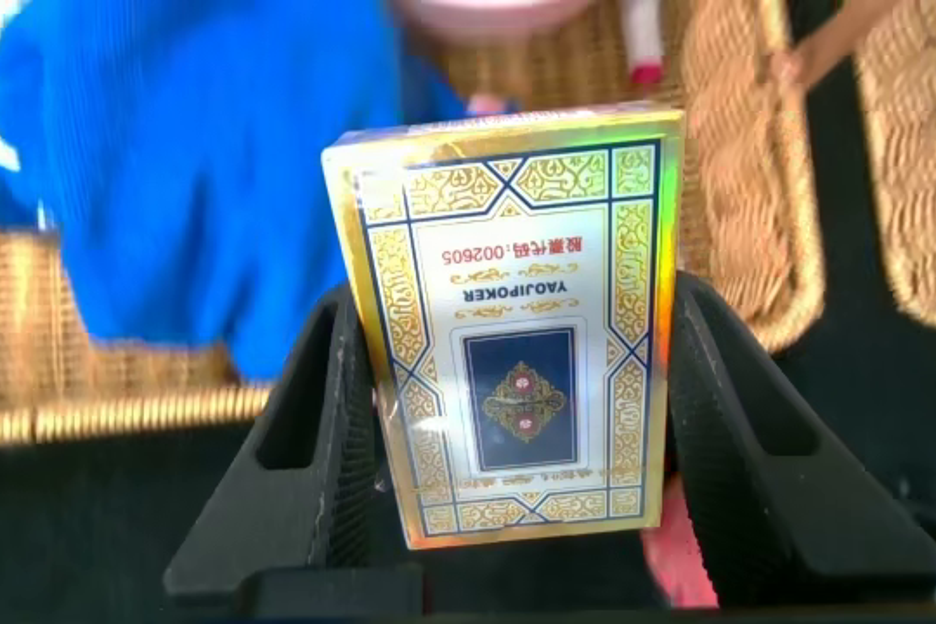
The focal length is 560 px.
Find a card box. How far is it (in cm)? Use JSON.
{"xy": [512, 330], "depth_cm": 10.1}
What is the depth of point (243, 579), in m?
0.061
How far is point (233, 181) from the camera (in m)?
0.158
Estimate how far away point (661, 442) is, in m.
0.115
